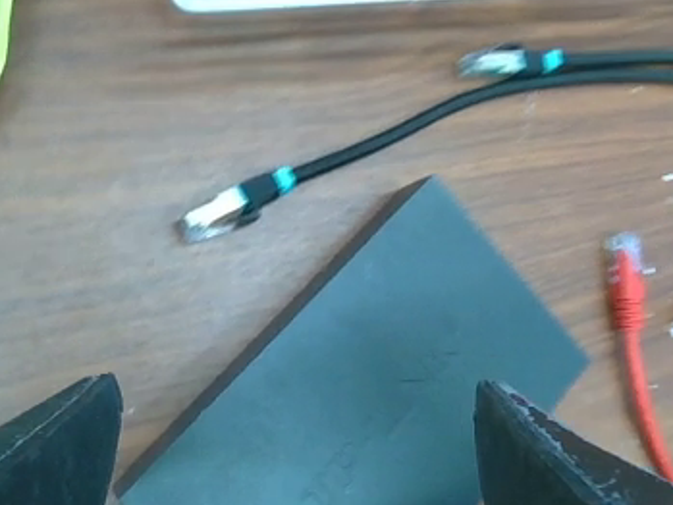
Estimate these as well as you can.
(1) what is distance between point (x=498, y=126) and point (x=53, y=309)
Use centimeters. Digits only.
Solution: 19.6
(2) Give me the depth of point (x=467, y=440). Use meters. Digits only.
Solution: 0.275
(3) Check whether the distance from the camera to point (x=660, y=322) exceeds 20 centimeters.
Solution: Yep
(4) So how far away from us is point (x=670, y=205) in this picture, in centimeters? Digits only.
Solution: 35.5
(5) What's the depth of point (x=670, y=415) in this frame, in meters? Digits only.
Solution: 0.339
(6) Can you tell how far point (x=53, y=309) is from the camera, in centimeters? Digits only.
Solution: 25.4
